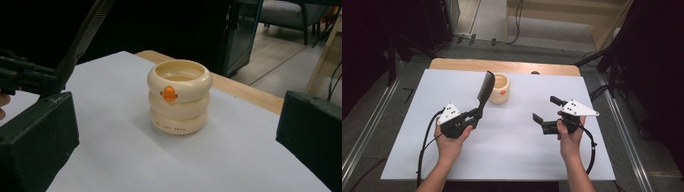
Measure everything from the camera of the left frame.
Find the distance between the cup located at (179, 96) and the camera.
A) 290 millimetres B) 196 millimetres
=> A)
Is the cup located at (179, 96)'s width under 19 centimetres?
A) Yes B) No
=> A)
